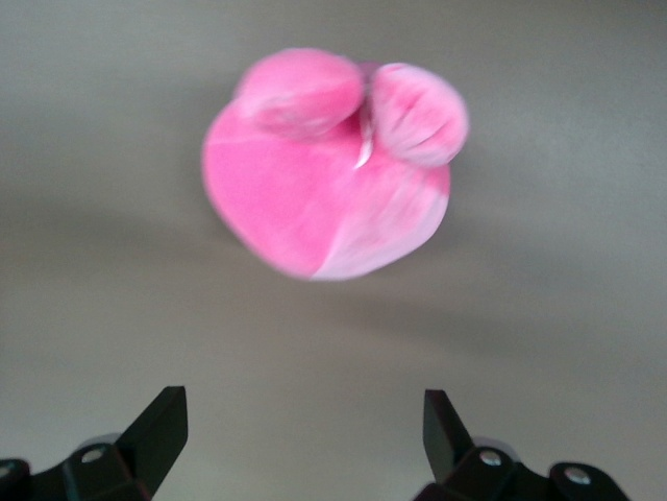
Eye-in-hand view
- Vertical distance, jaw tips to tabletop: 241 mm
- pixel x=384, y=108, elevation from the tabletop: 178 mm
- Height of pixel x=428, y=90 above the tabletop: 188 mm
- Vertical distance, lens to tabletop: 380 mm
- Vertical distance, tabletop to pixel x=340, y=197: 153 mm
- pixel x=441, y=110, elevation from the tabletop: 191 mm
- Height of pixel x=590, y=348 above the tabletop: 0 mm
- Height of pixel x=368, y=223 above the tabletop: 145 mm
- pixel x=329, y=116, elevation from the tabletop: 183 mm
